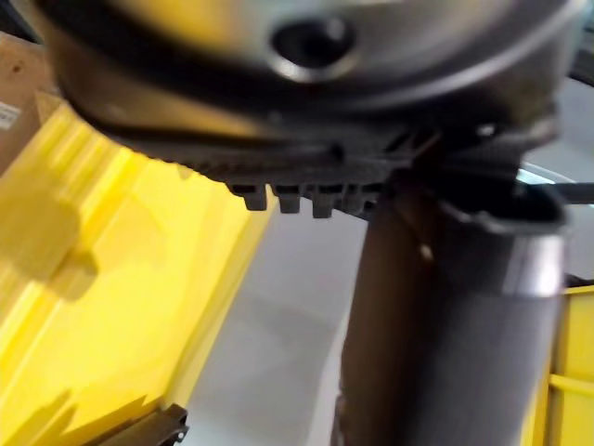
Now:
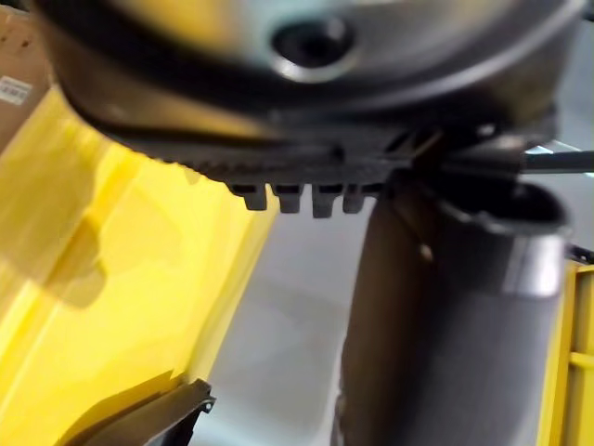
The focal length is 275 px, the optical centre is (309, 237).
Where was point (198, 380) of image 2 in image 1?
[173, 405]
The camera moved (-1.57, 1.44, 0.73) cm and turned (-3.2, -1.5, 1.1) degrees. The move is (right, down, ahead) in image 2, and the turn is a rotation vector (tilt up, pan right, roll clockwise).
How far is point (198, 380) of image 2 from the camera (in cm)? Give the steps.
Same point in image 1: (173, 405)
Lens distortion: small
With the camera's turn undone = (173, 405) rotated by (3.2, 1.5, -1.1) degrees = (189, 385)
Parallax in x = 189 - 198 = -9 px, too small to triangulate
Estimated depth ≈ 35.1 cm
